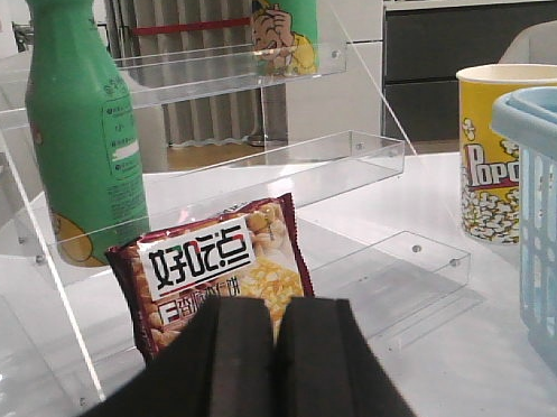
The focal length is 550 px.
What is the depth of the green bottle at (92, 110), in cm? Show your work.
True span ~ 6.5 cm
Opposite edges: (29, 123), (133, 102)
Span in pixels = sqrt((133 - 29)**2 + (123 - 102)**2) = 106 px
Depth = focal length * true span / span in pixels = 550 * 6.5 / 106 = 33.7 cm
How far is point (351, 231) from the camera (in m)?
0.658
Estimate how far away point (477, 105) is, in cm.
55.6
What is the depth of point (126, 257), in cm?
34.1
